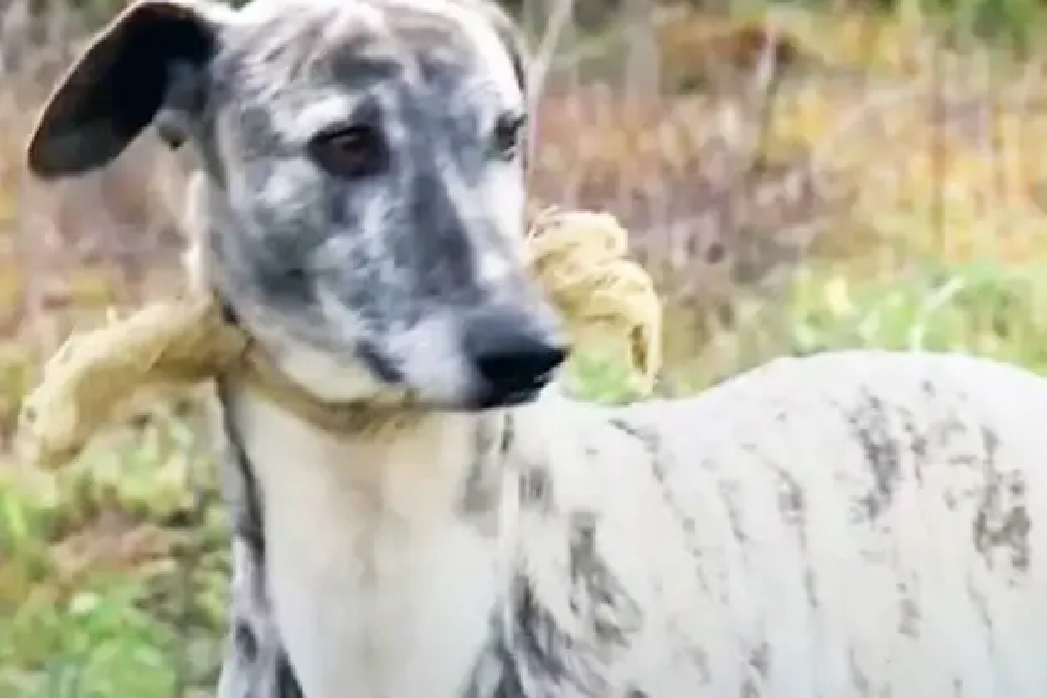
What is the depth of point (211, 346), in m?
1.84
